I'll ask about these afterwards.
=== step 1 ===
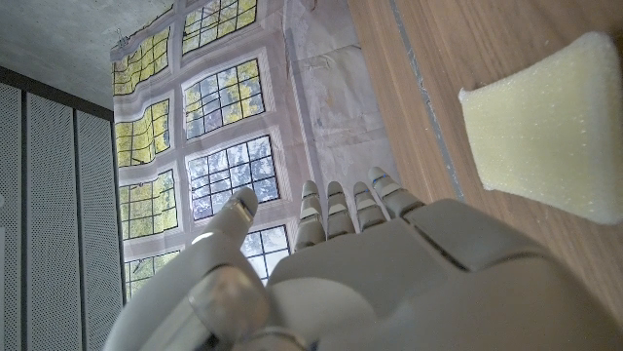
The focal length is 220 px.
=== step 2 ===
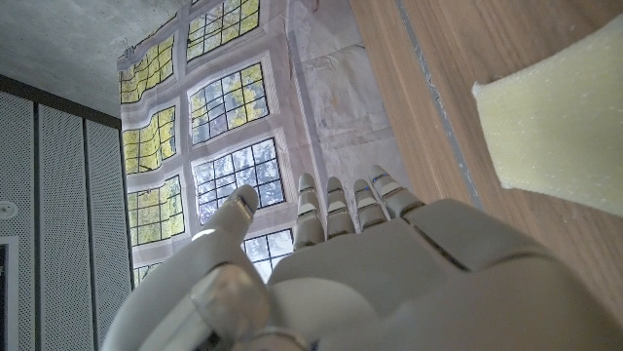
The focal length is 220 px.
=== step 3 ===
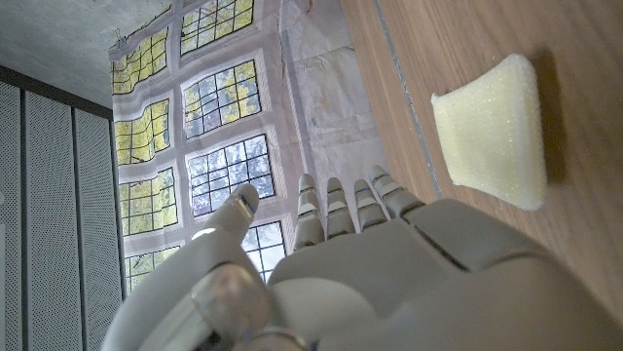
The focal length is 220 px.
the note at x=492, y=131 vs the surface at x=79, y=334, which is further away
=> It's the surface at x=79, y=334.
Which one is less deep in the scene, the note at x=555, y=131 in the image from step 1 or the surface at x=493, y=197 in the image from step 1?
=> The note at x=555, y=131 in the image from step 1.
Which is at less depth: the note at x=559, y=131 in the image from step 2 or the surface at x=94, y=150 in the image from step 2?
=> The note at x=559, y=131 in the image from step 2, by the look of it.
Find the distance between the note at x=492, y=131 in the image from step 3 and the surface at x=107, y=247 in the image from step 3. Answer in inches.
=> About 65.3 in, straight-line.
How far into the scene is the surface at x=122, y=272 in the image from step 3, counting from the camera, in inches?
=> Around 48.0 in.
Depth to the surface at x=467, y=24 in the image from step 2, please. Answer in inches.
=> Looks like 7.2 in.
